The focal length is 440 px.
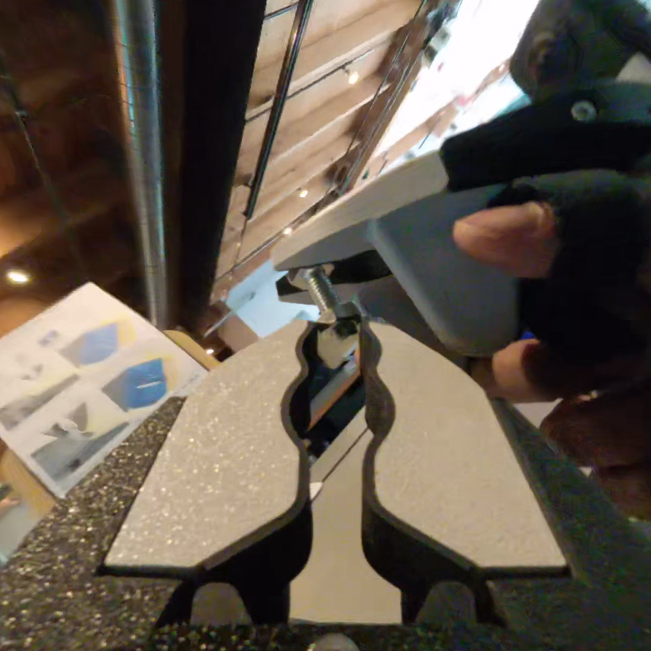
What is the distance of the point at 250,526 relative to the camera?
67 millimetres

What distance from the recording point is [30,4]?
105.57 inches

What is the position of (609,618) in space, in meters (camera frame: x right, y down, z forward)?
(0.038, 0.039, 0.054)

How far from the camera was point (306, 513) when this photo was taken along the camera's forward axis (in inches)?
2.87

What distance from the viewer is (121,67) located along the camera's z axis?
2.51 metres

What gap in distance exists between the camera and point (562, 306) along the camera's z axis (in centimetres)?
12.3

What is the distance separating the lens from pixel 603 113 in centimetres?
11.6

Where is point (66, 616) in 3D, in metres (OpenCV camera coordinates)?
(-0.033, 0.038, 0.055)

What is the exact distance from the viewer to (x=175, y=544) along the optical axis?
6.4 cm

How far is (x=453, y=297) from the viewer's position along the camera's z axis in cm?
12.1

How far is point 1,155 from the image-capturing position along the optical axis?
326.3 cm

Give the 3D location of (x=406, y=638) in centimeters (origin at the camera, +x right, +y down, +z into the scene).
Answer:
(1.0, 3.7, 4.9)
